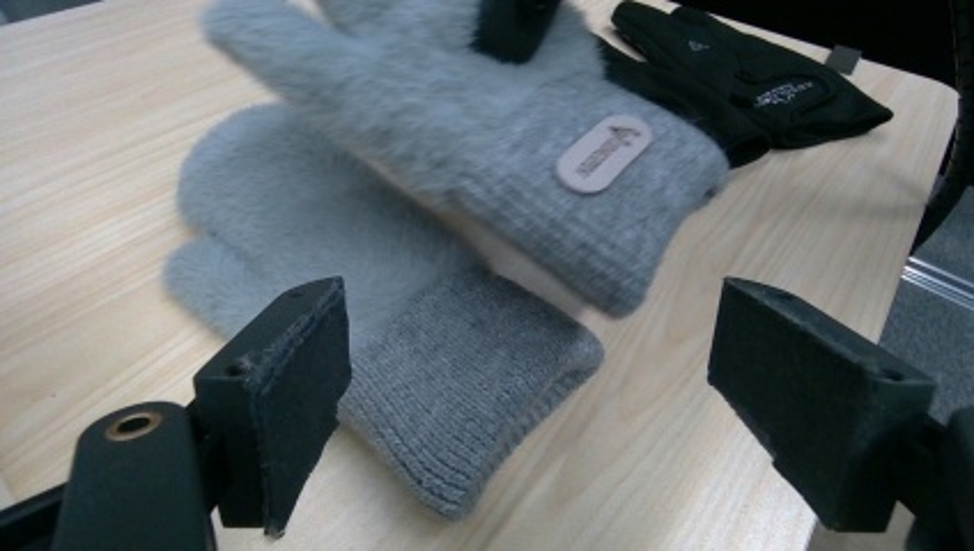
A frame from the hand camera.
1. the small label at column 600, row 154, width
I need it in cm. Digits only.
1.5
2. depth of the small label at column 600, row 154
I need it in cm. Digits only.
15.0
